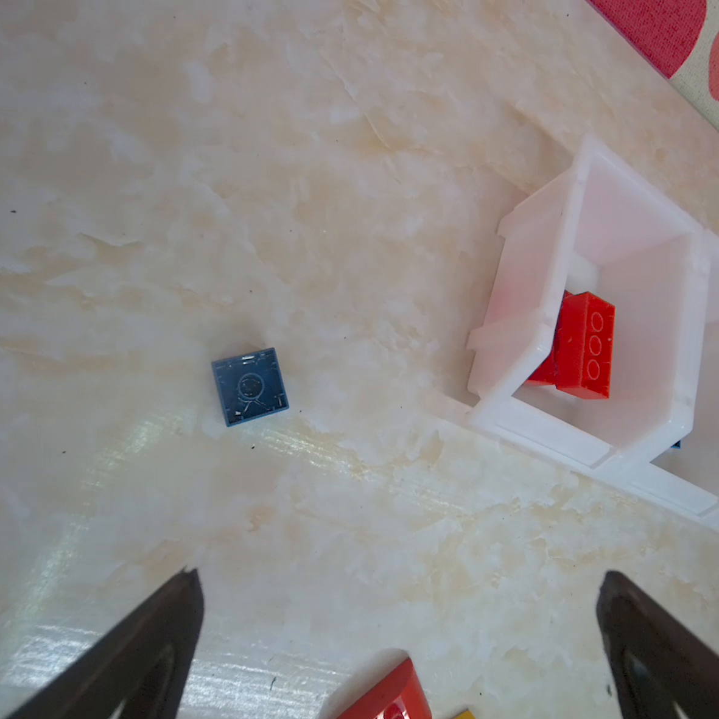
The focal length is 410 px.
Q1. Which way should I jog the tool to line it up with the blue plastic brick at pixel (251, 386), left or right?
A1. Left.

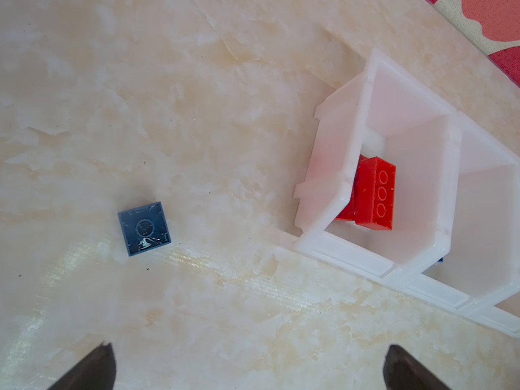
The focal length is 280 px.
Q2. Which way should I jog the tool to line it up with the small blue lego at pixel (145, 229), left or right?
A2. Left.

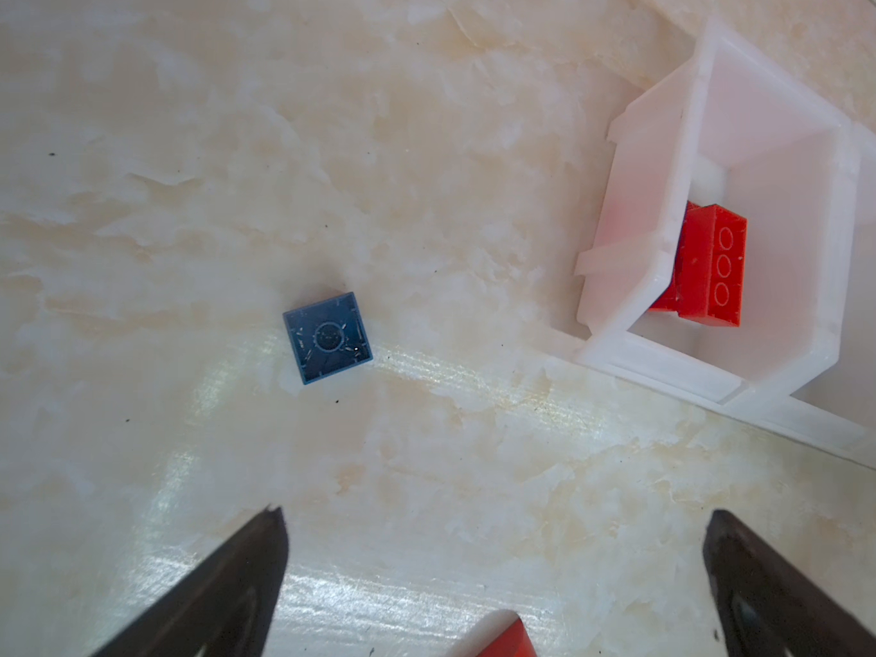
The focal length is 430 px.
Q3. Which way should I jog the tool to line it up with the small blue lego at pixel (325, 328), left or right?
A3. Left.

